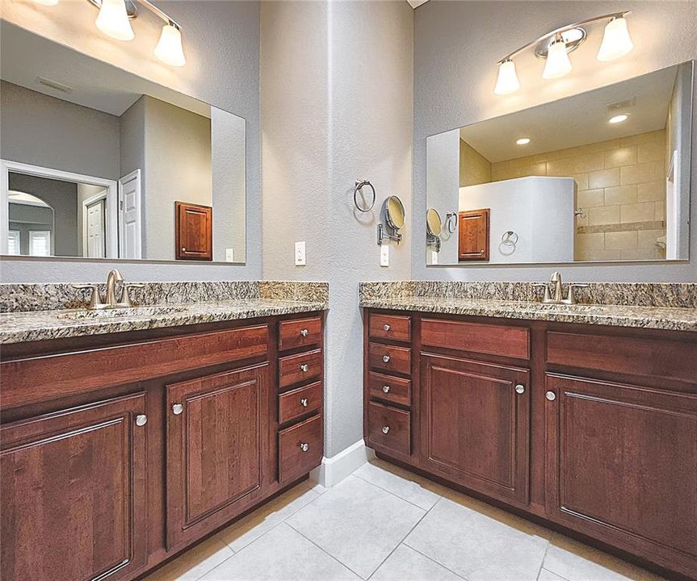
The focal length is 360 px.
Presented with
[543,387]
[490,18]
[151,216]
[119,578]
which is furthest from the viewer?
[490,18]

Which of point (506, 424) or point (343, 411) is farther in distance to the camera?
point (343, 411)

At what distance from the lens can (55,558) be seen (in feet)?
3.17

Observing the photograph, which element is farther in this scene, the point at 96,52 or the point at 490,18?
the point at 490,18

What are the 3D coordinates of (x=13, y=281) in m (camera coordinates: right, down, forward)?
(-1.20, -0.03, 1.30)

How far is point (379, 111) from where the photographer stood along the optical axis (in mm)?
2104

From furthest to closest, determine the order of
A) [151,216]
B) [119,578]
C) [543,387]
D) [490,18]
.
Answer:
1. [490,18]
2. [151,216]
3. [543,387]
4. [119,578]

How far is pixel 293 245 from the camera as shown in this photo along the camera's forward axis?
1.94 m

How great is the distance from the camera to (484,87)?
6.89 ft

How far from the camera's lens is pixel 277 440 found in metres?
1.58

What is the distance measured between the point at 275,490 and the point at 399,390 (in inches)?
28.7

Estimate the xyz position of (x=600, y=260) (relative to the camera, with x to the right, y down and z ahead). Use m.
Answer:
(1.21, -0.15, 1.75)

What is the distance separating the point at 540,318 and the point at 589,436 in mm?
446

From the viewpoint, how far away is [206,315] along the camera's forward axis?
1256mm

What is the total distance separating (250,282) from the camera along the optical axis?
80.0 inches

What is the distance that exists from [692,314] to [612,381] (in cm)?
40

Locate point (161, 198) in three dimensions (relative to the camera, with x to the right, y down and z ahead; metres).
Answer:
(-0.86, -0.42, 1.69)

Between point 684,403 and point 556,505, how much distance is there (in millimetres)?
582

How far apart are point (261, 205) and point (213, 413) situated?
1.20m

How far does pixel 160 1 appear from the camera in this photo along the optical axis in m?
1.65

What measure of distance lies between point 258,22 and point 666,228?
2340 millimetres

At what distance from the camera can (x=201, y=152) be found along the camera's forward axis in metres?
1.83

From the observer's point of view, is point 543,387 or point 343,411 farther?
point 343,411
